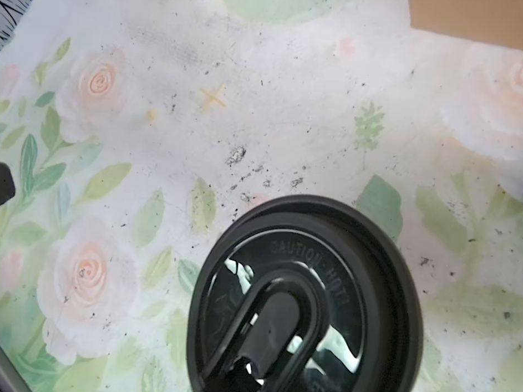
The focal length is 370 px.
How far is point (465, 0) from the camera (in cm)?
22.6
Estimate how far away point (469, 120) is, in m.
0.243
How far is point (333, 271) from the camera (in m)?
0.123
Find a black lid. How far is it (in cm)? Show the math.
Location: (305, 315)
Opposite edges: (189, 318), (420, 351)
Size in pixels = √((420 − 189)² + (351 − 318)²) = 233 px
Physical size ≈ 8.5 cm
Distance from the camera = focal length × physical size ÷ size in pixels = 370 × 8.5 ÷ 233 = 13.5 cm
